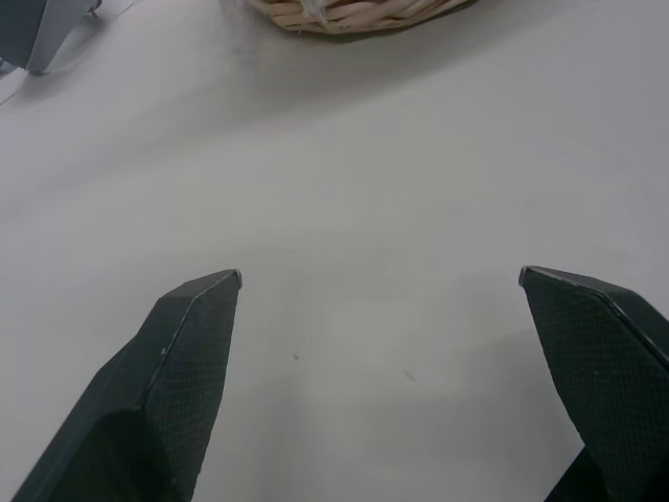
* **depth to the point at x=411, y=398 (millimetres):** 109
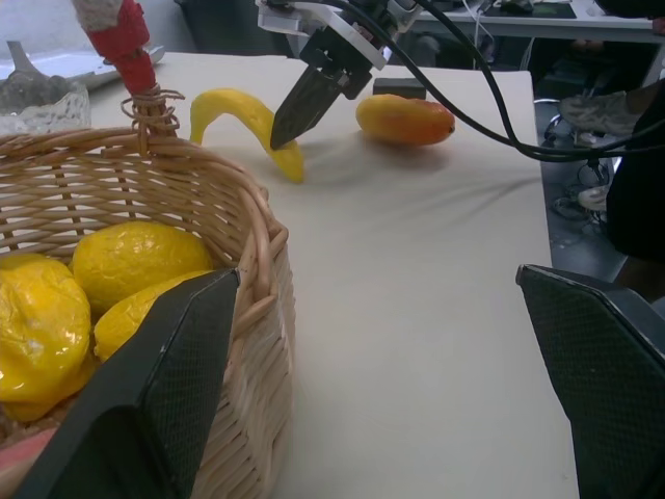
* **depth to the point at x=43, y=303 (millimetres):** 181
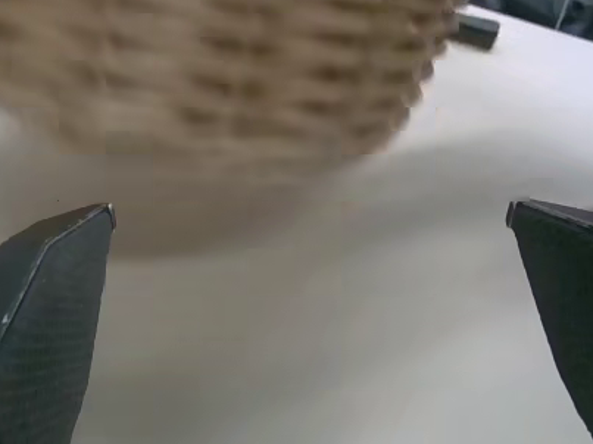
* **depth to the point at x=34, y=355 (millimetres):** 66
